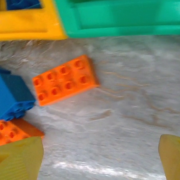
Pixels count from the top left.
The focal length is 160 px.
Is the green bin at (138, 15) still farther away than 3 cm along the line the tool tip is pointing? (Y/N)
Y
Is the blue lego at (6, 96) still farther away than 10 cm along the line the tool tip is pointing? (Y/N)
N
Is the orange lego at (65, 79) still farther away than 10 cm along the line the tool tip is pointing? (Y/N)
N
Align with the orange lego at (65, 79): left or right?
left
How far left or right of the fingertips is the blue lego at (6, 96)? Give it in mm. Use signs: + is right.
-94
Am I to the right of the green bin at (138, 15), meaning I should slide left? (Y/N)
N
